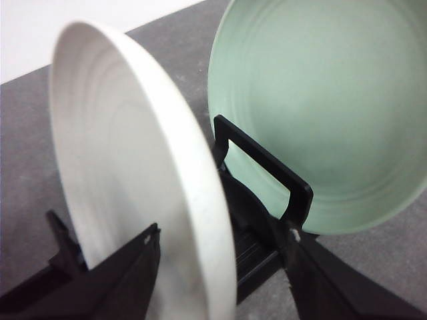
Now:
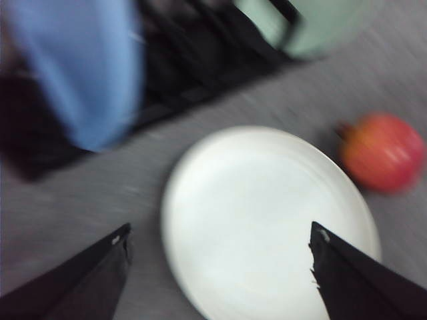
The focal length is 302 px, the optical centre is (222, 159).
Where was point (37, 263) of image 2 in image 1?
out of view
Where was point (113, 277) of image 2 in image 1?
on the gripper
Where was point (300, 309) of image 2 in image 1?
out of view
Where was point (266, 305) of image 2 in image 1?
out of view
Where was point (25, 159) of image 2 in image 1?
out of view
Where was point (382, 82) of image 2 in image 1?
out of view
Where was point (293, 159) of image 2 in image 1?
out of view
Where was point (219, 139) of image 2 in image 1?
out of view
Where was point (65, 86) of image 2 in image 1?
out of view
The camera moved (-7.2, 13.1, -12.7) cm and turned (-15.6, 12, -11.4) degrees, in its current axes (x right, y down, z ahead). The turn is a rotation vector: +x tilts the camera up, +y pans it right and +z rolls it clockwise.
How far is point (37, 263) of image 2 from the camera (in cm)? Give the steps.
Same point in image 1: out of view, so can't triangulate
Depth by eye: about 26.1 cm
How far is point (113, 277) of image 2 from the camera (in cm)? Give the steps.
Same point in image 1: it moves with the camera, so can't triangulate
Depth by eye: about 10.4 cm
